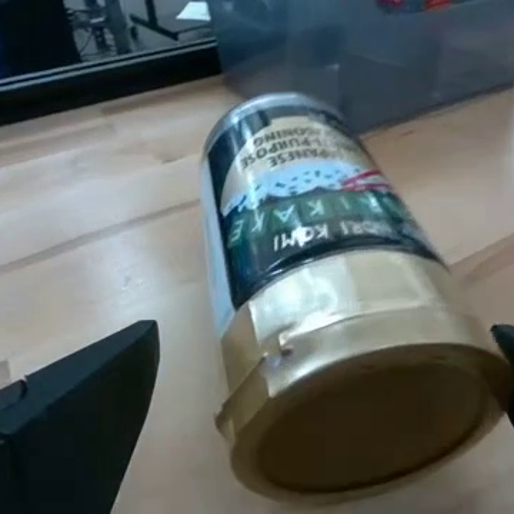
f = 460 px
Input: how much sideways and how much vertical for the gripper to target the grey bin located at <391, 57>
Output: 4.2 cm to the right and 7.2 cm up, then it's aligned.
Input: Find: distance between gripper tips and the gold-lidded jar located at <370, 380>.
Output: Something like 3.1 cm.
Input: How far must I push the gripper forward so the fingertips line up with the grey bin located at <391, 57>?
Output: About 14.8 cm.
